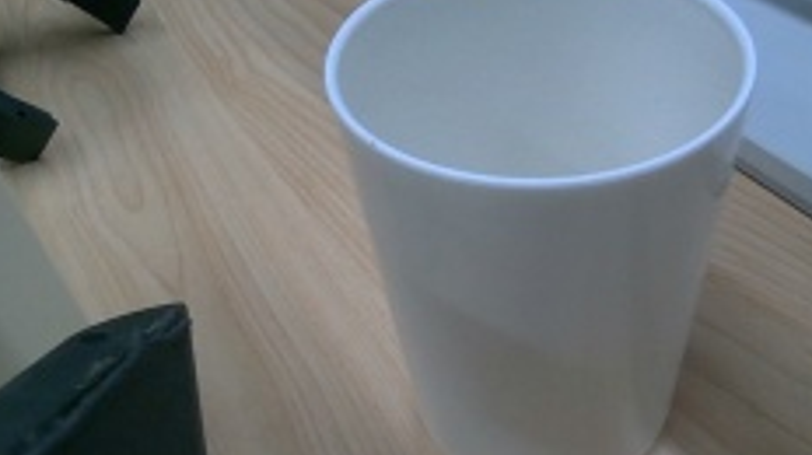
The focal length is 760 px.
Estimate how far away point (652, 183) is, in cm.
11.0
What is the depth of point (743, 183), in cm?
25.5
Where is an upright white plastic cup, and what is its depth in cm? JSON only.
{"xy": [547, 218], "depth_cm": 11.1}
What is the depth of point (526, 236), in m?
0.11
